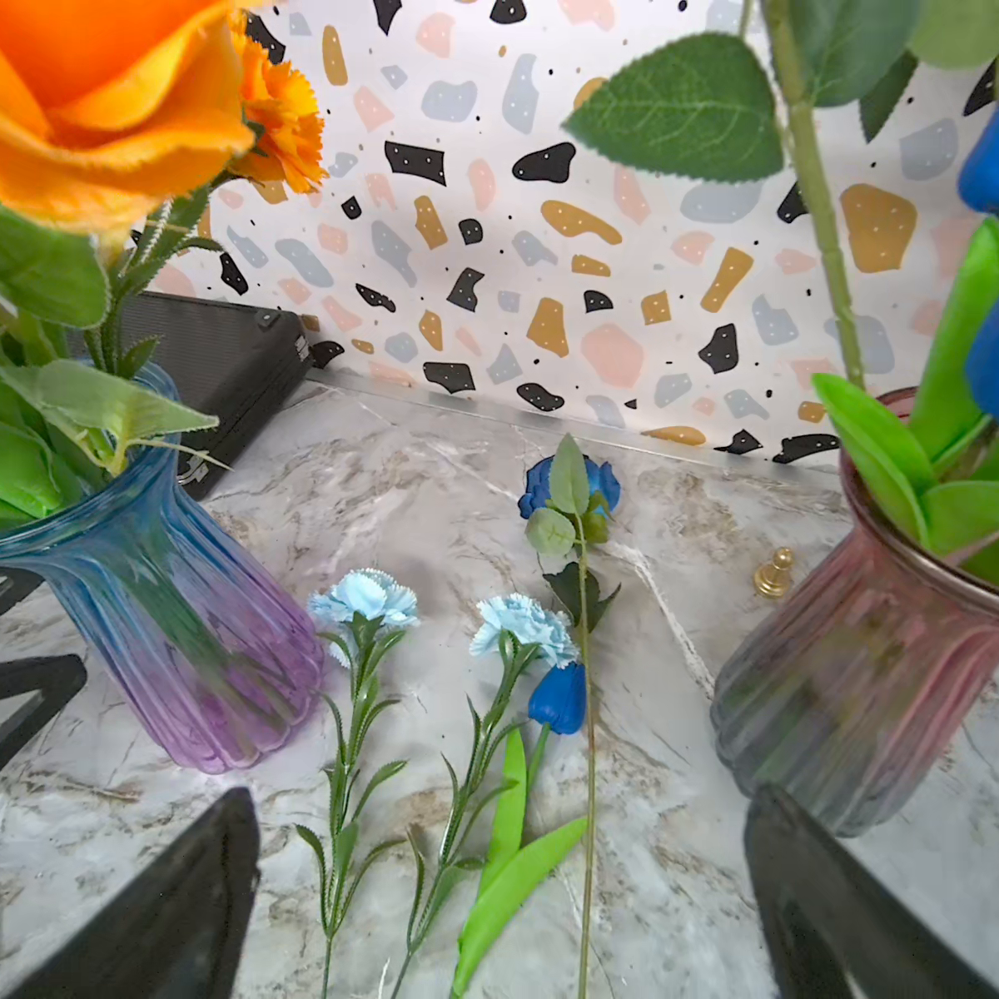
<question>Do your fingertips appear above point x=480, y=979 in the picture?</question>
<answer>Yes</answer>
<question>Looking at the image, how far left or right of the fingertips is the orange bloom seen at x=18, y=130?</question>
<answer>Left: 6.9 cm</answer>
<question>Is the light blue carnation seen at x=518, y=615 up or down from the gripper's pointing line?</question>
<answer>Down</answer>
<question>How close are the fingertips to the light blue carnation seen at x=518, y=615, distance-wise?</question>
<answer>~24.7 cm</answer>
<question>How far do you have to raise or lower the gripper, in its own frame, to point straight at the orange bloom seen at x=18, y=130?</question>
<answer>Up: 9.6 cm</answer>
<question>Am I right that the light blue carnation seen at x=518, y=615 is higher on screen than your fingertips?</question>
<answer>Yes</answer>
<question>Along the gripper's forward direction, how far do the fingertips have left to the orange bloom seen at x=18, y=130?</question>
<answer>~2.8 cm</answer>
